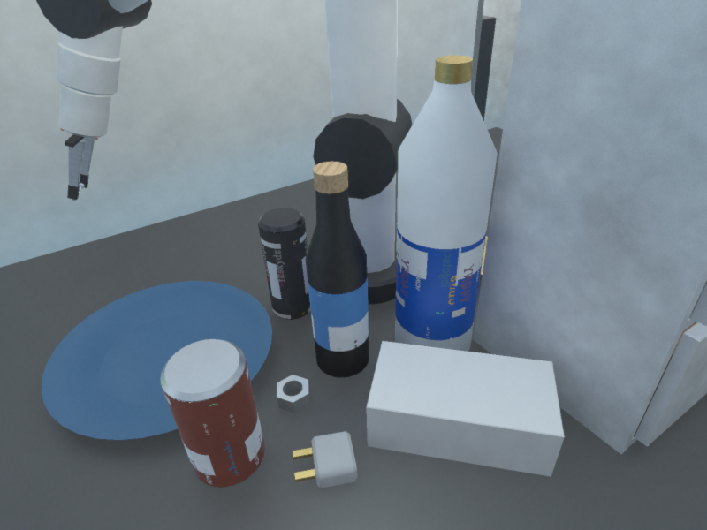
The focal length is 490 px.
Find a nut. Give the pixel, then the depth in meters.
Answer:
(296, 400), 0.487 meters

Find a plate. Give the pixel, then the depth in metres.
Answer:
(134,351), 0.572 metres

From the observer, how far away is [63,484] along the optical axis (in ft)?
1.443

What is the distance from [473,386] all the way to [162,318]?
1.293ft

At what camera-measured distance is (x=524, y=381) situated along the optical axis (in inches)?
17.54

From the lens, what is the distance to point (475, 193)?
0.425 m

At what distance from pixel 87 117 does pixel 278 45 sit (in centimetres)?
39.2

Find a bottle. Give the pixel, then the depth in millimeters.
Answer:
(443, 213), 431 millimeters

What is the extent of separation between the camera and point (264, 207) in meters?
0.865

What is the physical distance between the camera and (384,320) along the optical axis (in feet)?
1.991

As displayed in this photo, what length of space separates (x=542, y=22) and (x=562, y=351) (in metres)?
0.285

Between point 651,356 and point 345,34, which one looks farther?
point 345,34

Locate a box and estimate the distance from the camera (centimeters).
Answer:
(466, 407), 42.4 centimeters

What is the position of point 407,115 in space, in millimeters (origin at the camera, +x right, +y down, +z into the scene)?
(64, -177, 579)

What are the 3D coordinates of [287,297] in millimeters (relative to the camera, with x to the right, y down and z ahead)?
(-79, 39, 588)

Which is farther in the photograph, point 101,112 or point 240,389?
point 101,112

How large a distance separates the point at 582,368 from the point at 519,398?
7.1cm

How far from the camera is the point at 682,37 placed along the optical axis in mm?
293

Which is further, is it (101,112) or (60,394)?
(101,112)

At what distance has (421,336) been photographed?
52.0 cm

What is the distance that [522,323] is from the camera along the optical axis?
49.4cm
